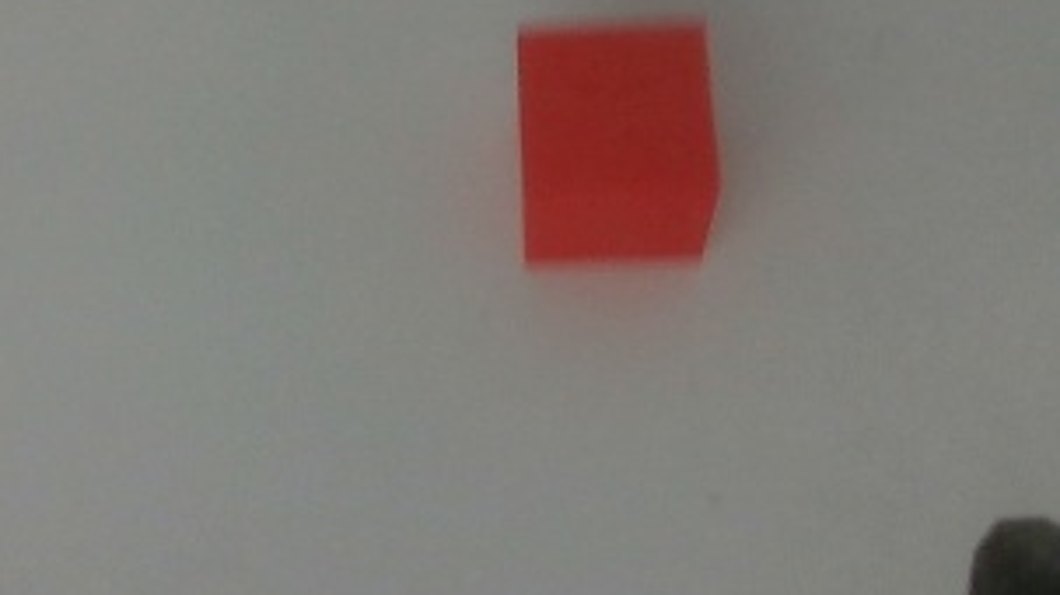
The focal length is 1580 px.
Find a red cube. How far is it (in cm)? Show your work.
Pixel: (613, 75)
Edge pixels: (615, 26), (624, 257)
Span in the image = √((624 − 615)² + (257 − 26)²) = 231 px
True span ≈ 6.3 cm
Distance = focal length × true span / span in the image = 1580 × 6.3 / 231 = 43.1 cm
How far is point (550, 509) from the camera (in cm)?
42.2
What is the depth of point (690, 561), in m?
0.413
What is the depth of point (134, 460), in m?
0.436
